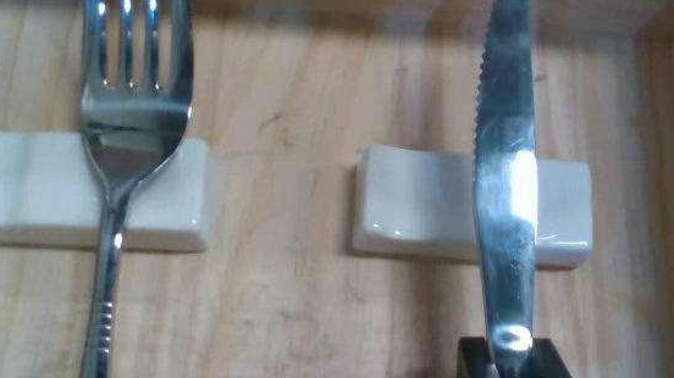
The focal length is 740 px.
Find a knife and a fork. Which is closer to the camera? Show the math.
Knife: pixel (504, 200), depth ~ 17.7 cm
Fork: pixel (116, 212), depth ~ 21.8 cm
Compare the depths: 17.7 < 21.8
Answer: knife
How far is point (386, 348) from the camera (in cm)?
23.1
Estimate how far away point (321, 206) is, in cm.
24.5
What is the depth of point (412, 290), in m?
0.238
